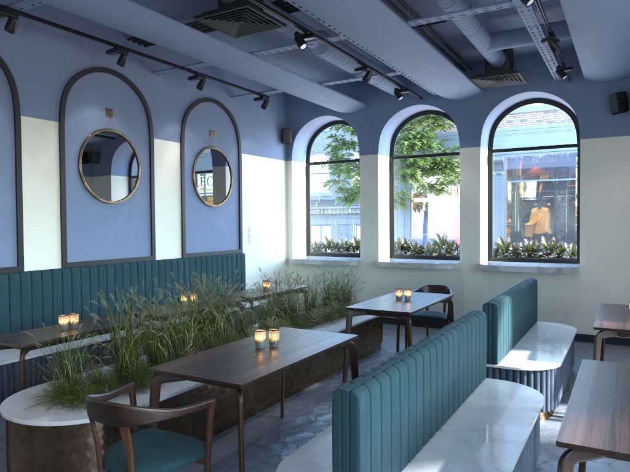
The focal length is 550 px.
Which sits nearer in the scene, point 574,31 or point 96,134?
point 574,31

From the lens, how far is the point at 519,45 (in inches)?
241

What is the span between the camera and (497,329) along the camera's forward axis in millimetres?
4388

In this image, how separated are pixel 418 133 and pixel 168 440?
23.0 ft

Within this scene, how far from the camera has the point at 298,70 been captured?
26.9 feet

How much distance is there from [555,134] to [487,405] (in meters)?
5.56

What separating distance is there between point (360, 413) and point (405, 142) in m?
7.26

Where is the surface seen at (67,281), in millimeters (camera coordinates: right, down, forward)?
(-2588, 474, 5717)

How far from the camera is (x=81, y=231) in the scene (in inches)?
234

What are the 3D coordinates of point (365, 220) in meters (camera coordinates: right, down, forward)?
(0.81, -0.24, 8.77)

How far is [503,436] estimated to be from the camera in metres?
2.95

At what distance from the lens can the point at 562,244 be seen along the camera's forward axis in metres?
7.79

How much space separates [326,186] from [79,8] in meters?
5.71

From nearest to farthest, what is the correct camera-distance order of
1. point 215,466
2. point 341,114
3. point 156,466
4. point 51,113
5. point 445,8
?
point 156,466
point 215,466
point 445,8
point 51,113
point 341,114

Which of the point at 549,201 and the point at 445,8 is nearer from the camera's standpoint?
the point at 445,8

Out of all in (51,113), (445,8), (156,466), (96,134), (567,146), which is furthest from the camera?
(567,146)

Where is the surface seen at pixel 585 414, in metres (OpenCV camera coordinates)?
(1.20, 0.79, 2.41)

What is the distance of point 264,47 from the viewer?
7.13 metres

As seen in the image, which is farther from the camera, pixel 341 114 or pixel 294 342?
pixel 341 114

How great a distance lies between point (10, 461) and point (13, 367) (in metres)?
1.61

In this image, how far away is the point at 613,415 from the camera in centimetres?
240

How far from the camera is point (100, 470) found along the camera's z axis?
8.78ft

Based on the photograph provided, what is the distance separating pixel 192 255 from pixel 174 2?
3.24 metres
